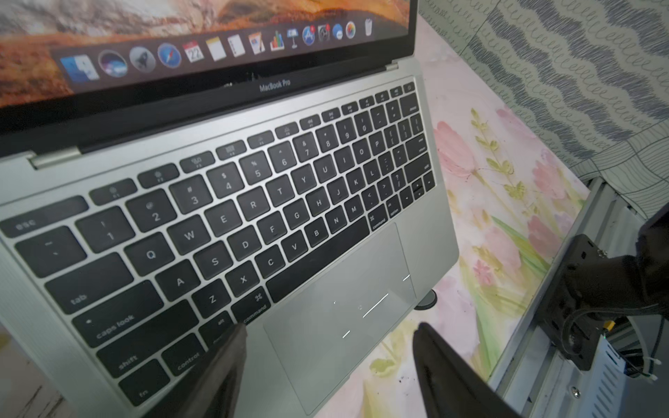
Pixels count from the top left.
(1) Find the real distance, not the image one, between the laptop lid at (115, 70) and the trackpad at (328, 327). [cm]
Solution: 19.1 centimetres or so.
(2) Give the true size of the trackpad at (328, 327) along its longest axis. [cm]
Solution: close to 13.5 centimetres
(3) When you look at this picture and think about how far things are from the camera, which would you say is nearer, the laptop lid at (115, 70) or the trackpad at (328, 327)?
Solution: Closer: the laptop lid
